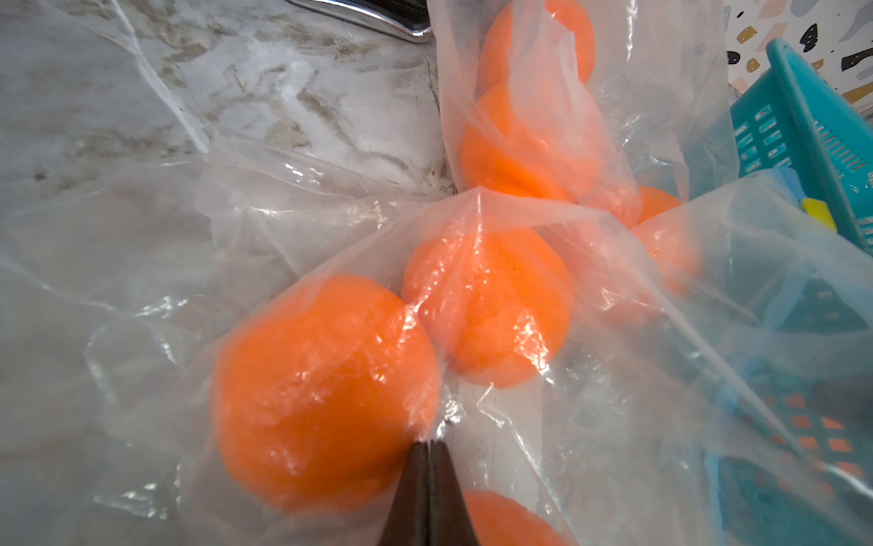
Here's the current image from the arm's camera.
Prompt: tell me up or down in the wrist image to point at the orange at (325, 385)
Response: Camera frame says up.

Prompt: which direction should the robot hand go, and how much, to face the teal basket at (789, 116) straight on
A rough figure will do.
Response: That's 23 centimeters right and 9 centimeters up.

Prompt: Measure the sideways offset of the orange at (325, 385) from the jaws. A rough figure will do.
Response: Around 3 centimeters left.

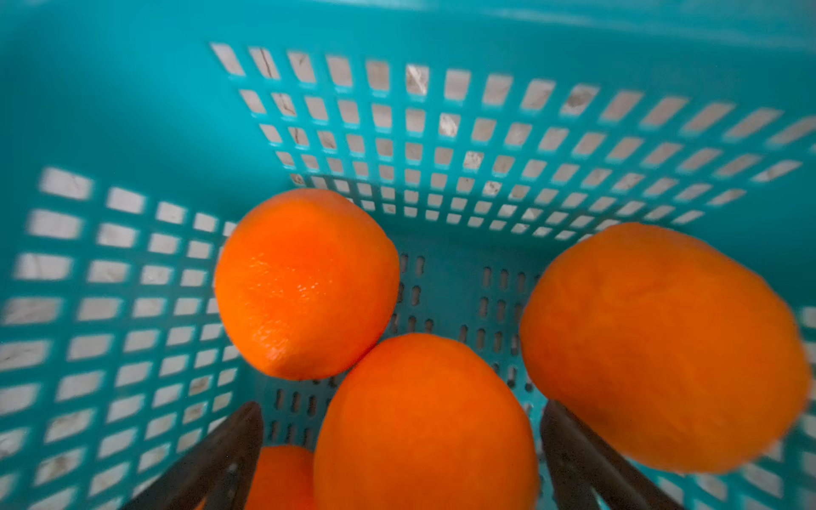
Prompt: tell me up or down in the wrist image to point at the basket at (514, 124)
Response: Camera frame says up.

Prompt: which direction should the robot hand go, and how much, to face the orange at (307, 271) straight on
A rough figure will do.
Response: That's 3 centimeters left and 4 centimeters up.

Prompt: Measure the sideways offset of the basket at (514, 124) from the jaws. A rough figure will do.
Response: Around 3 centimeters right.

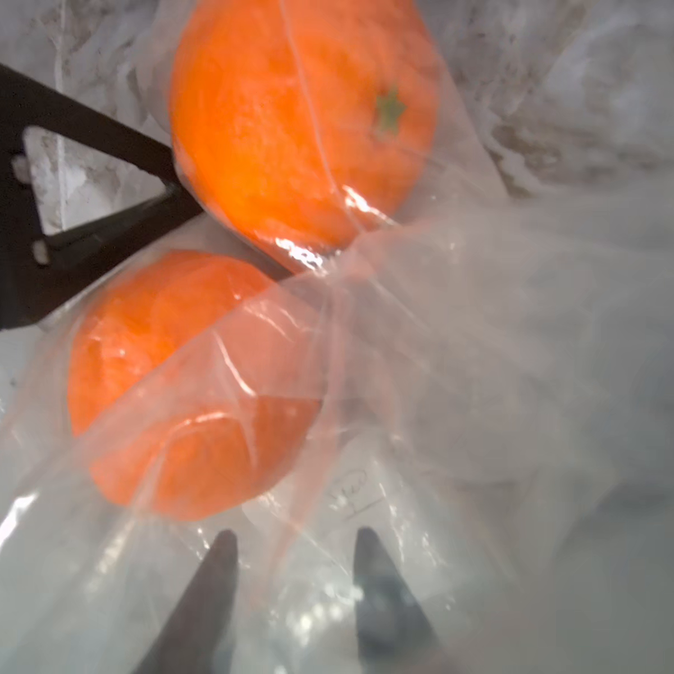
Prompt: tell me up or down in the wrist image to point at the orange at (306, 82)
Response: Camera frame says up.

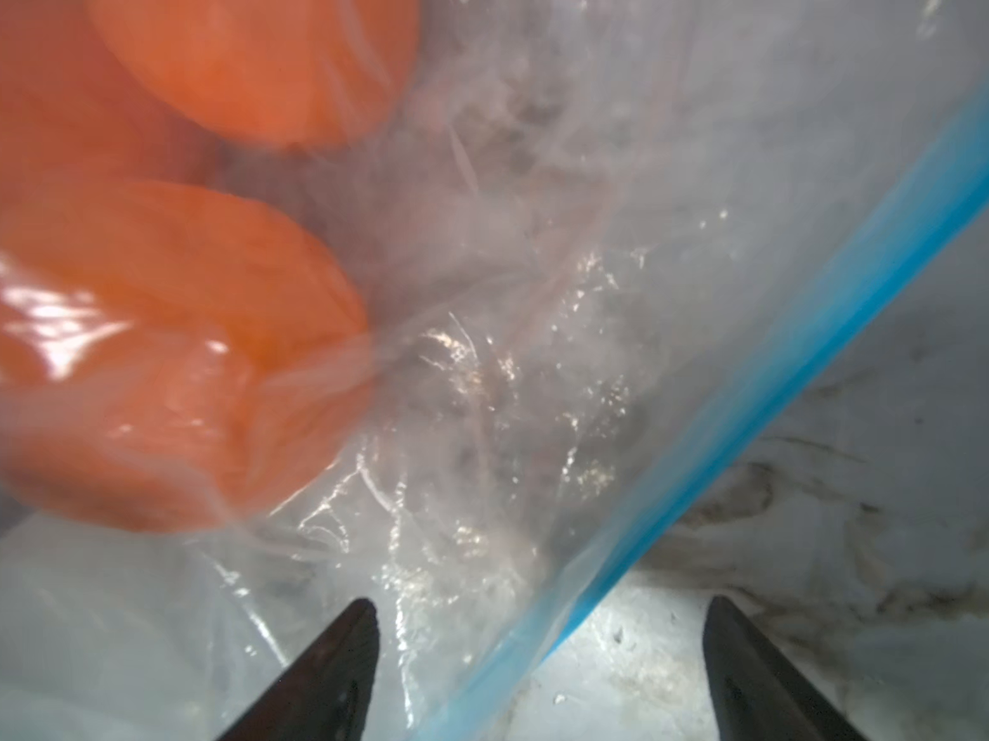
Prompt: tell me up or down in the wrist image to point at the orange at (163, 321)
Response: Camera frame says up.

